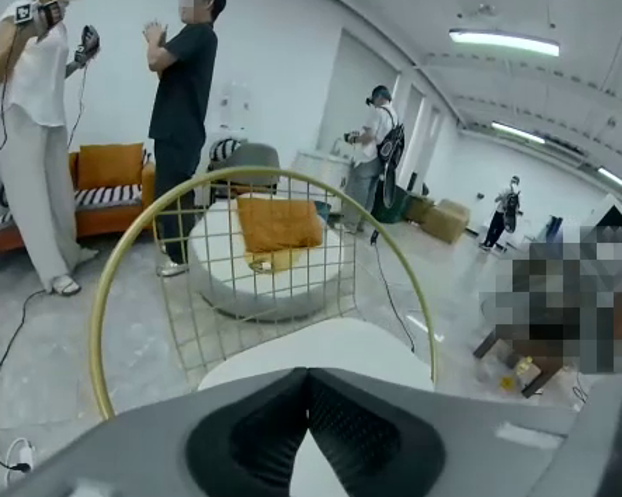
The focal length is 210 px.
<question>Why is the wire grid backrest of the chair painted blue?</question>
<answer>It's gold, not blue.</answer>
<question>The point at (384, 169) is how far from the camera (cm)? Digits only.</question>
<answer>222</answer>
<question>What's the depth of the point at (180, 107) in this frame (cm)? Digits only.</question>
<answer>81</answer>
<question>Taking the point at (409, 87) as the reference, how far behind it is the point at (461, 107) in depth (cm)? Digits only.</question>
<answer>68</answer>
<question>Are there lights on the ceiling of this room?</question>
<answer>Yes, there are long bright lights on the ceiling.</answer>
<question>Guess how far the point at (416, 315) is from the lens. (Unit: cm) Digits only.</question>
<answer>134</answer>
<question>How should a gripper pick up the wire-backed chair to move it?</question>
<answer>Grip the sturdy outer rim of the backrest firmly and lift slowly, keeping the chair level.</answer>
